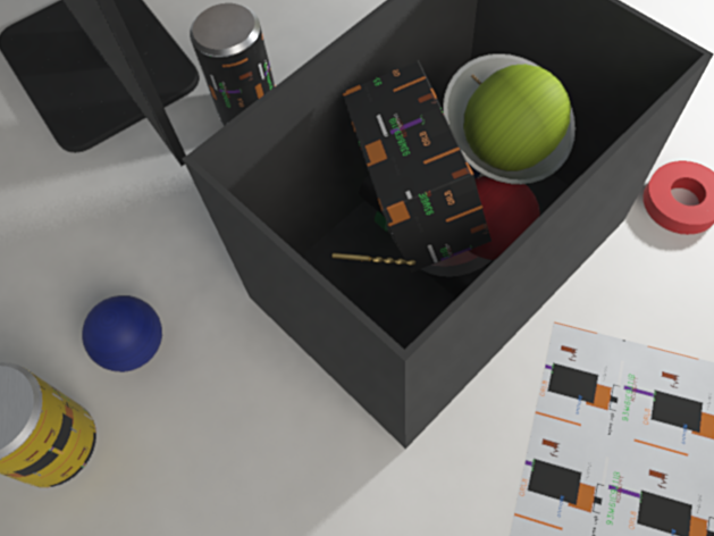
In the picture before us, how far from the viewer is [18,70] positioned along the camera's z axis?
789mm

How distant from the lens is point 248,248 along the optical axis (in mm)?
498

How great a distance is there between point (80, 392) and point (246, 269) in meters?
0.201

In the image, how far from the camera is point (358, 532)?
55.5cm

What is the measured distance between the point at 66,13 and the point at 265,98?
0.484 metres

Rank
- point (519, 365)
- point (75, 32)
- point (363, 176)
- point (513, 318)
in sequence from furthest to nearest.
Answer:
point (75, 32)
point (363, 176)
point (519, 365)
point (513, 318)

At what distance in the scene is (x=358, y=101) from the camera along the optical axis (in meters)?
0.510

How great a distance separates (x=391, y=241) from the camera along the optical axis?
0.668m

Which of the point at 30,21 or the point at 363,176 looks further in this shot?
the point at 30,21

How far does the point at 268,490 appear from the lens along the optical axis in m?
0.574

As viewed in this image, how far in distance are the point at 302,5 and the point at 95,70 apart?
0.810 feet

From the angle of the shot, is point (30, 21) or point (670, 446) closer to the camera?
point (670, 446)

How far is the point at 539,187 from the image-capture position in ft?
2.245

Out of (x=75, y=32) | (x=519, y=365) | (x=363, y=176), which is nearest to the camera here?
(x=519, y=365)

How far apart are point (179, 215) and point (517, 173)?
0.343 m

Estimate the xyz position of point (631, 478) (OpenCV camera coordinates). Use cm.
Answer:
(21.9, 16.8, 56.0)

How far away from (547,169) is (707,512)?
29.4 cm

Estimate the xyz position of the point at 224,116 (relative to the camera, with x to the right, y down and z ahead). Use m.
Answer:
(-0.136, -0.156, 0.720)

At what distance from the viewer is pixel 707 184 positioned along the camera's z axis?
65.6 centimetres

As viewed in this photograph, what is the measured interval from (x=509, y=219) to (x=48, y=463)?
0.396 m

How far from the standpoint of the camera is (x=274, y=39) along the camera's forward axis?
800 millimetres

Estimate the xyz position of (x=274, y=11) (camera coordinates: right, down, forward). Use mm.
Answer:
(-97, -299, 819)

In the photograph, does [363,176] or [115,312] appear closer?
[115,312]
